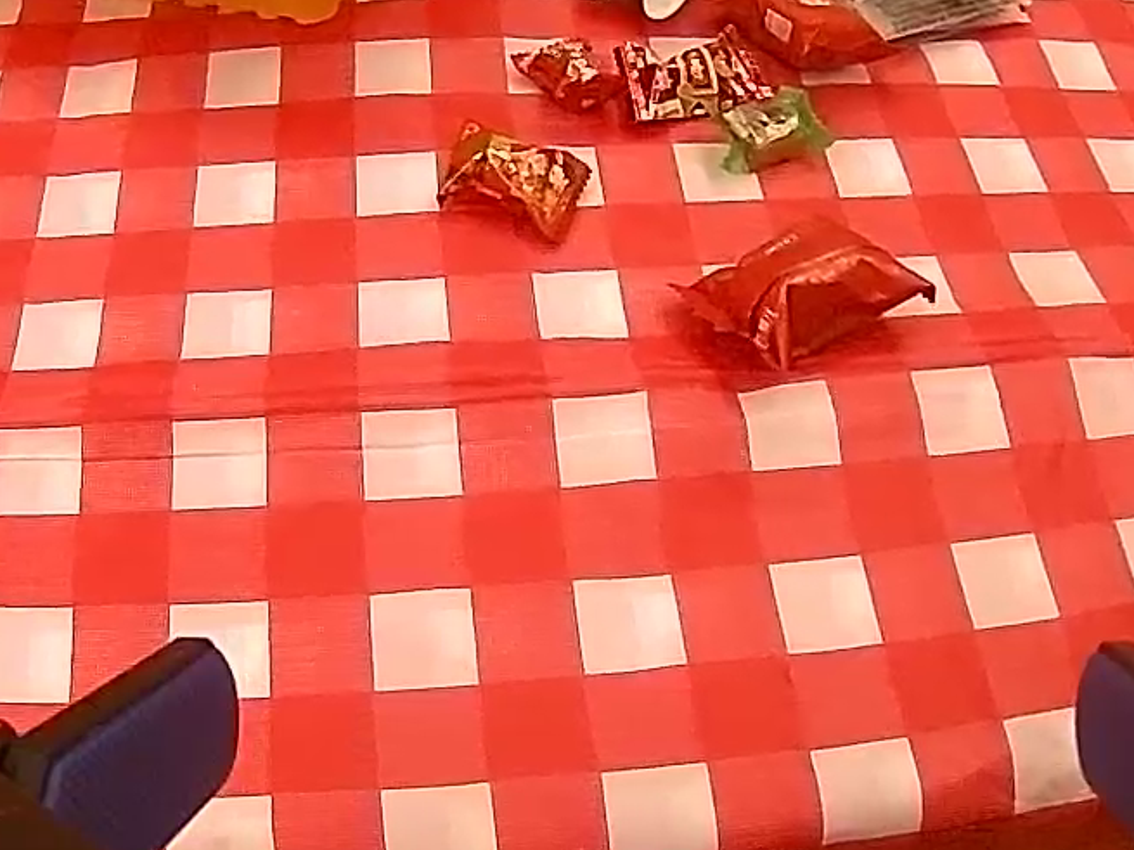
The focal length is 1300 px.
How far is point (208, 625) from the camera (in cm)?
32.3
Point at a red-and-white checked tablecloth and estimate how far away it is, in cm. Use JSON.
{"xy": [693, 560], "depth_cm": 35.3}
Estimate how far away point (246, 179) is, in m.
0.419
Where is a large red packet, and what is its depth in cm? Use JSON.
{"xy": [805, 291], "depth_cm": 37.9}
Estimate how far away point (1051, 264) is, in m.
0.438
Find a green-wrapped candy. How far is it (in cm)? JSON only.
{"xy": [771, 130], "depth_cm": 44.1}
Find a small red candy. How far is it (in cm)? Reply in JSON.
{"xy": [516, 179], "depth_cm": 40.9}
